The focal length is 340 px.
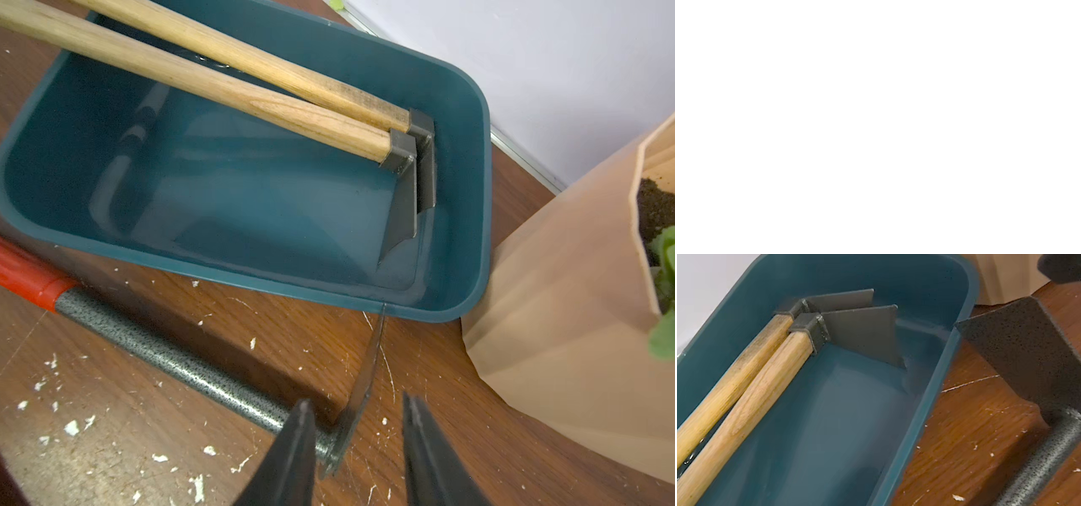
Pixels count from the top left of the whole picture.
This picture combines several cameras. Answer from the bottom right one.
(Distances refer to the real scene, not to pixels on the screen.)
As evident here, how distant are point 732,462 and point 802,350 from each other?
129 mm

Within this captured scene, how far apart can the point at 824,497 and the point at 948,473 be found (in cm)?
10.9

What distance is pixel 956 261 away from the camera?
0.32 meters

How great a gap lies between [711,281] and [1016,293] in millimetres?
369

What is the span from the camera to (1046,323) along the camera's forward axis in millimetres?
211

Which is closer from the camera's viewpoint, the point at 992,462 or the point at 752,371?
the point at 992,462

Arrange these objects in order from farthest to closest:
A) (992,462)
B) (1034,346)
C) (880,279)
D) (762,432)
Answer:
(880,279) > (762,432) > (992,462) > (1034,346)

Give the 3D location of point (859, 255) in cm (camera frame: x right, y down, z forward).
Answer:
(-2.3, -11.4, 37.2)

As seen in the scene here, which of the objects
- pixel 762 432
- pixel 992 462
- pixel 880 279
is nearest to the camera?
pixel 992 462

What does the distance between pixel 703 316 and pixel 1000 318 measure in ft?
1.33

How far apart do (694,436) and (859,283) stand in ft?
0.75

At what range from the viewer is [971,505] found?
0.876 ft

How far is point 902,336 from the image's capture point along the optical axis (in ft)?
1.24

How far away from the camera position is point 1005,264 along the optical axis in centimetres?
33.2

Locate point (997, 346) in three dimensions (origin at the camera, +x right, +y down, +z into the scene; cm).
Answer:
(8.0, -1.9, 25.5)

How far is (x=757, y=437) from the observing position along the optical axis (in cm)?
33.9

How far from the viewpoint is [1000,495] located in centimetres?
24.8

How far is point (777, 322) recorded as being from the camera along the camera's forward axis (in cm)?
38.2

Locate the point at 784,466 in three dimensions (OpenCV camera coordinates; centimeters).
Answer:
(-9.2, 7.9, 31.5)

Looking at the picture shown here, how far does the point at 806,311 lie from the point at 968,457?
0.758ft

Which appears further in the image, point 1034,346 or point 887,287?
point 887,287

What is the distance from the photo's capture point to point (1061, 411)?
0.881 feet

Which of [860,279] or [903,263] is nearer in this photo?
[903,263]
